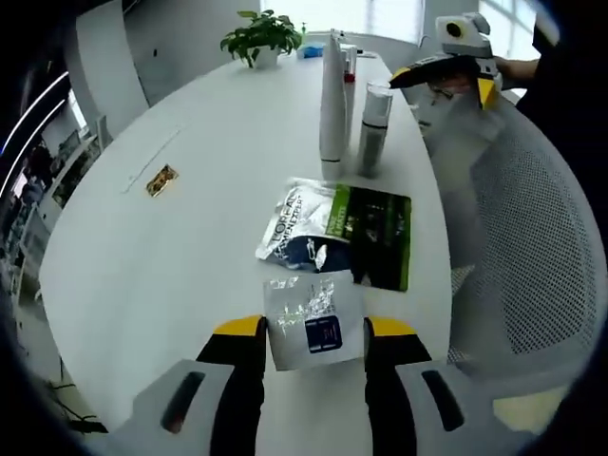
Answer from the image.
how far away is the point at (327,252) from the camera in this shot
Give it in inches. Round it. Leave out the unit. 8
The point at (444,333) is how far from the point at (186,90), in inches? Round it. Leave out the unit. 49
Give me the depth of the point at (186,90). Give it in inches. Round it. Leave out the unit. 28
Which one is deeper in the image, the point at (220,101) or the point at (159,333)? point at (220,101)
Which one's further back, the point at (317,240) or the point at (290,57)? point at (290,57)
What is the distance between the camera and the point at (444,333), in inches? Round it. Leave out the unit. 6
